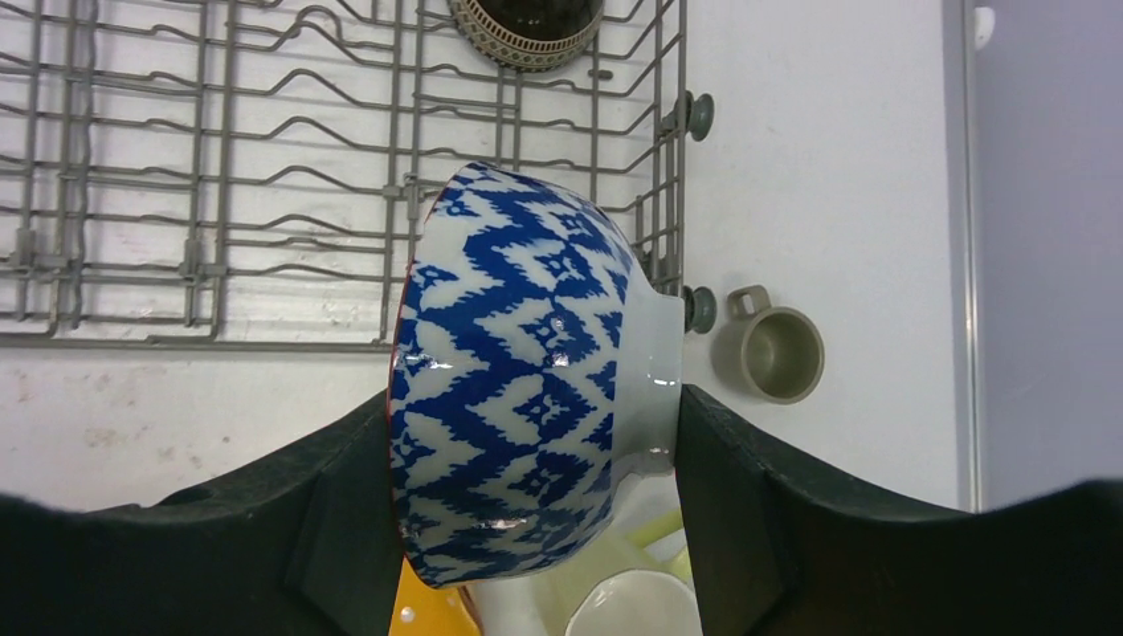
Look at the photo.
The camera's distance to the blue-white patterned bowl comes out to 4.5 inches.
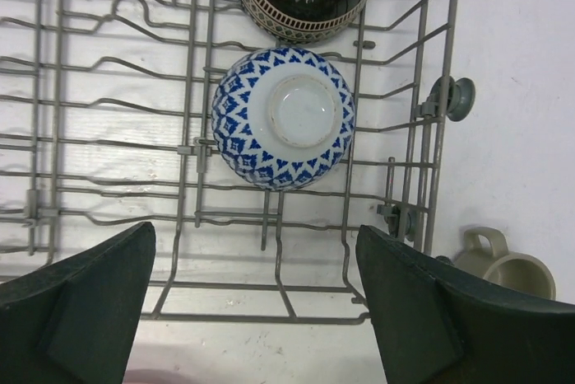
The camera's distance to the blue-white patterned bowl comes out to 9.4 inches.
